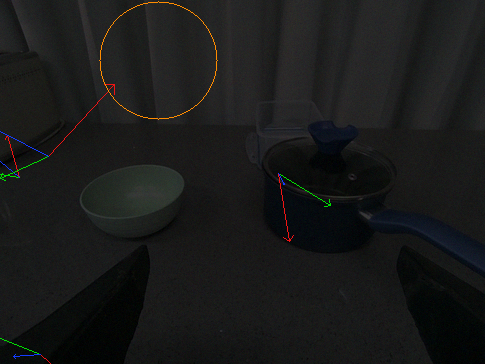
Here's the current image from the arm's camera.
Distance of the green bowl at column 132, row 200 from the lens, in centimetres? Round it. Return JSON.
{"answer_cm": 45}
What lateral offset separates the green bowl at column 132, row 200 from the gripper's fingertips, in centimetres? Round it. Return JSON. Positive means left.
{"left_cm": 17}
